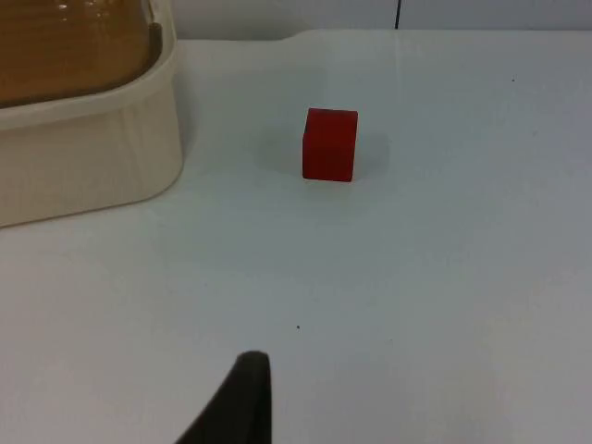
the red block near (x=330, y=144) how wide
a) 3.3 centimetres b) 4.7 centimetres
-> b)
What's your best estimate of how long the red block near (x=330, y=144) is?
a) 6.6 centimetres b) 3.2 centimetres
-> a)
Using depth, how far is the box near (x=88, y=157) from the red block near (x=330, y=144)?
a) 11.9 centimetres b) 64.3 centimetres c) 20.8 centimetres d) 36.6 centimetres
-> c)
